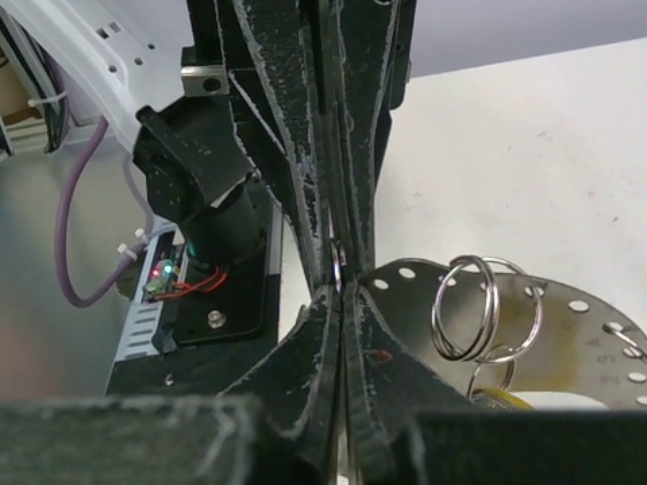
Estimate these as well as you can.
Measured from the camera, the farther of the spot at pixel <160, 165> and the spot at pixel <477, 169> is the spot at pixel <477, 169>.
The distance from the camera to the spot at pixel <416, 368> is 3.6 inches.
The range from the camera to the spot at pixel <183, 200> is 17.1 inches.
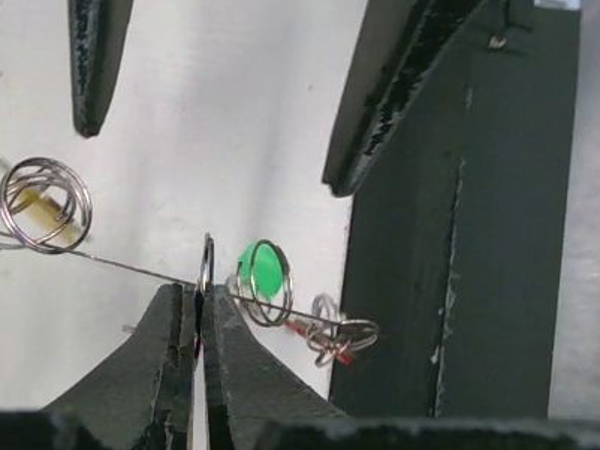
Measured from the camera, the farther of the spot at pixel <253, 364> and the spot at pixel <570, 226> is the spot at pixel <570, 226>.
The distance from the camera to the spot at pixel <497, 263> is 15.8 inches.
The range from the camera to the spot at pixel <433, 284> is 15.5 inches.
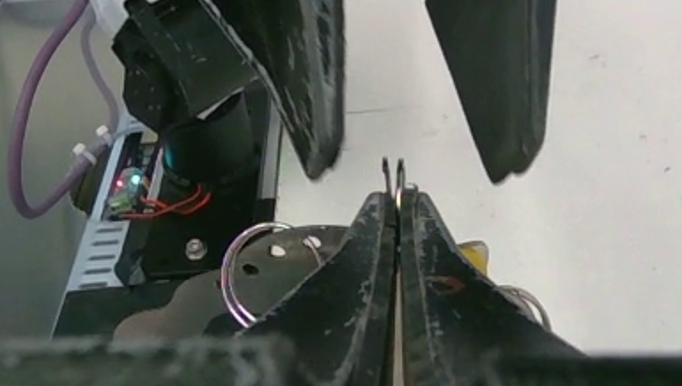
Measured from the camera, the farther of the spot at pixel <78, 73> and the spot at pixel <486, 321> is the spot at pixel <78, 73>.
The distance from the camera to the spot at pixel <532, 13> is 6.3 inches.
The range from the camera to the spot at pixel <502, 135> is 6.6 inches.
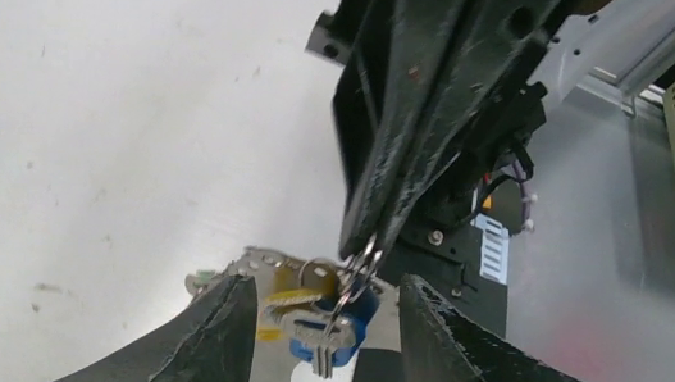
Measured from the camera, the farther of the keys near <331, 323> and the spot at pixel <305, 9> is the spot at pixel <305, 9>.
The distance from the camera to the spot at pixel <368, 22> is 7.7 inches.
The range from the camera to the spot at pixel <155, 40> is 21.6 inches.
